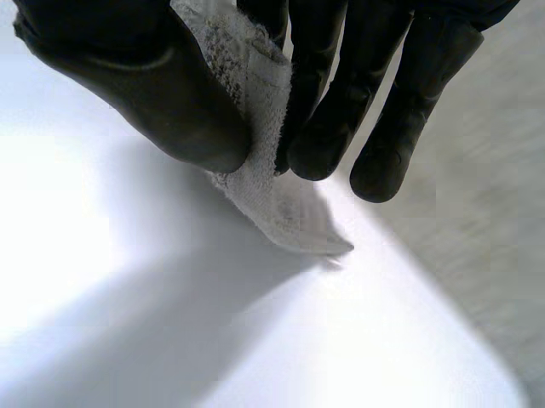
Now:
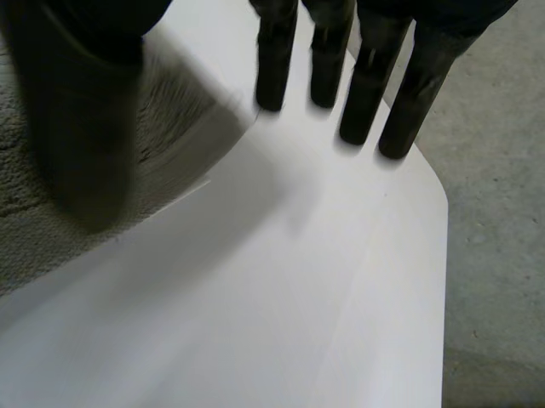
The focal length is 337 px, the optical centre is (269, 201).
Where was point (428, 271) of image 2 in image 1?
out of view
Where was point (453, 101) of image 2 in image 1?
[499, 299]
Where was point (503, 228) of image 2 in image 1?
out of view
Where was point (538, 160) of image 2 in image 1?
out of view
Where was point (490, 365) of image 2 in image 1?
out of view
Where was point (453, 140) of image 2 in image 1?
[508, 336]
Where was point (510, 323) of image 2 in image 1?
out of view
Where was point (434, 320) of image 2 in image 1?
out of view
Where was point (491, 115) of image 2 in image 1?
[543, 316]
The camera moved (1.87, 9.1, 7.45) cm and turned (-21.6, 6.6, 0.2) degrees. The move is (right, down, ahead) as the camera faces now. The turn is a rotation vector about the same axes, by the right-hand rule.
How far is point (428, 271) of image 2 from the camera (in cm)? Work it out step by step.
Match in image 1: out of view, so can't triangulate
Depth ≈ 37.1 cm
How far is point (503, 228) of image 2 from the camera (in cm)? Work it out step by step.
Match in image 1: out of view, so can't triangulate
Depth ≈ 54.0 cm
